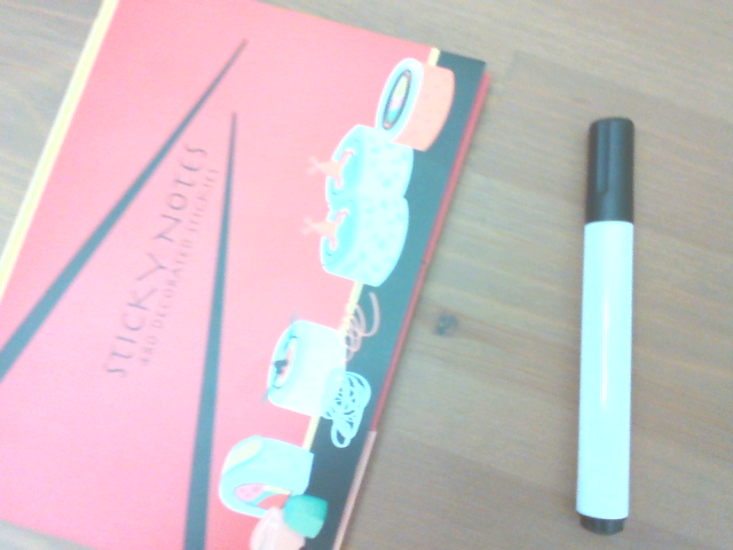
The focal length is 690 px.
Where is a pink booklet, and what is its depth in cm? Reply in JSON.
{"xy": [230, 287], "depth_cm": 22.2}
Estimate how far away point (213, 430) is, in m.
0.218
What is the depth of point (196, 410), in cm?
21.8
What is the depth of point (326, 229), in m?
0.224
